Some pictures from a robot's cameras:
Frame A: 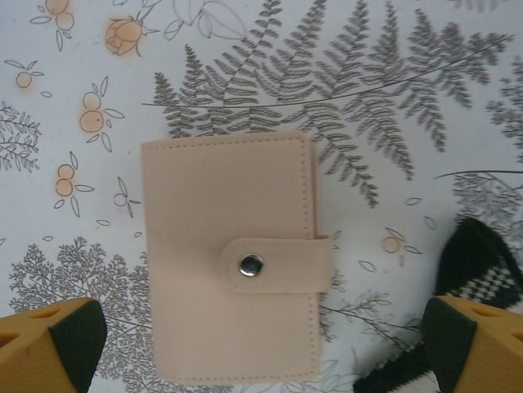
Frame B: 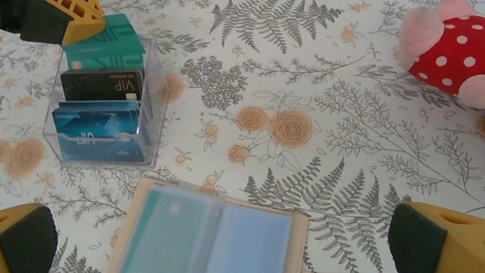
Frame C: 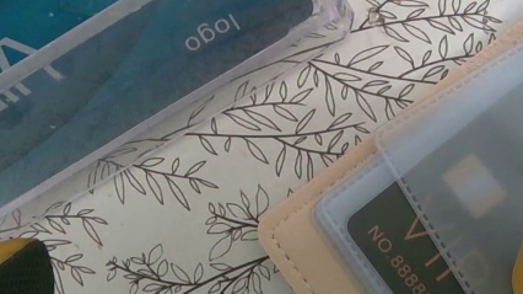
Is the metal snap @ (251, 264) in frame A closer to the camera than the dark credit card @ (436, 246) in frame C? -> nope
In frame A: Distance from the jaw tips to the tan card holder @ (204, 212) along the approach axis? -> 4.4 centimeters
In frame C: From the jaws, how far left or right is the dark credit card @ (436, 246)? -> right 3.2 centimeters
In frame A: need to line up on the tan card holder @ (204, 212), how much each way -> left 2.4 centimeters and up 0.9 centimeters
